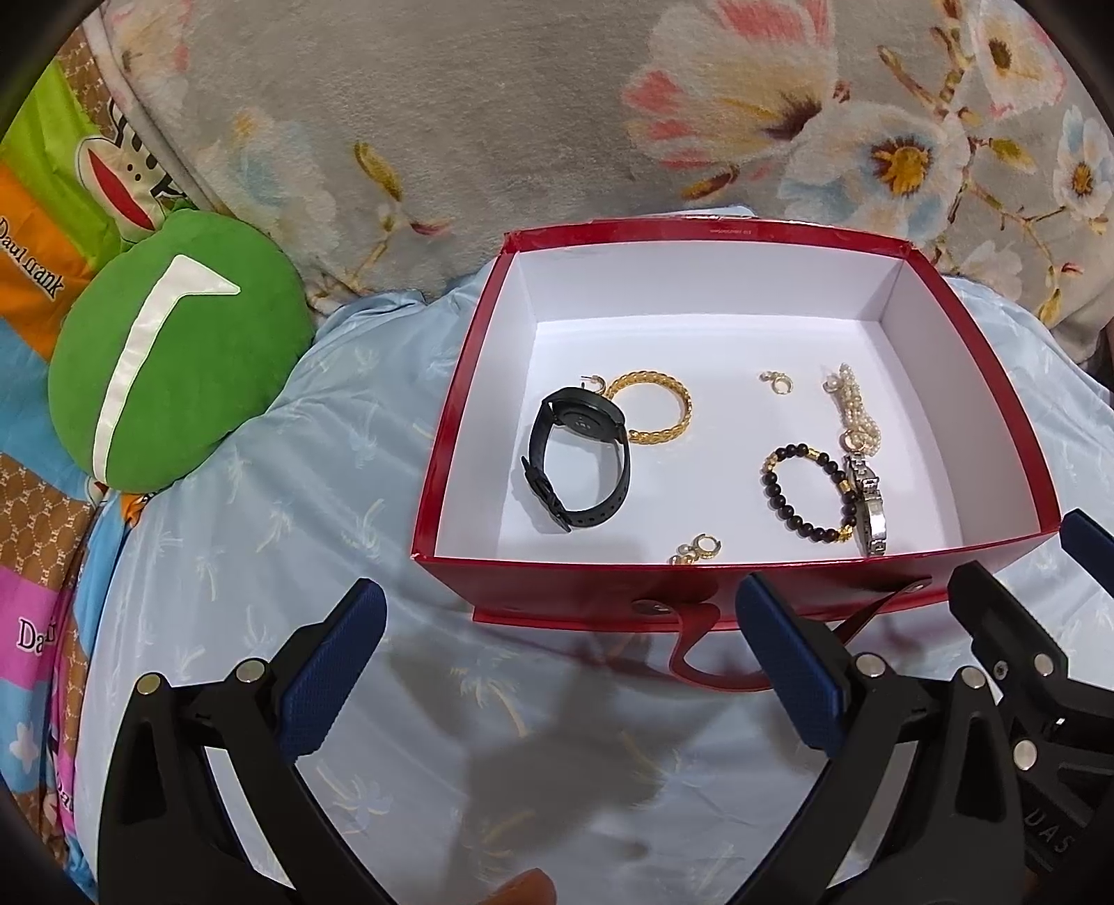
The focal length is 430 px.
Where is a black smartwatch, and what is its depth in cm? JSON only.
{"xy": [585, 413], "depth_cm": 25.0}
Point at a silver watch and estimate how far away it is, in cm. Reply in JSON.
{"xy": [864, 482], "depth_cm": 21.0}
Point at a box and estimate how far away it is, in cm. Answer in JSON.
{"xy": [714, 303], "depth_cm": 31.3}
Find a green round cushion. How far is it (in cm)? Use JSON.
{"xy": [195, 353], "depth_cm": 31.4}
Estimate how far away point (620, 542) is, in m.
0.23
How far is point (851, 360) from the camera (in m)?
0.28
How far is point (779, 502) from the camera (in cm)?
22.6
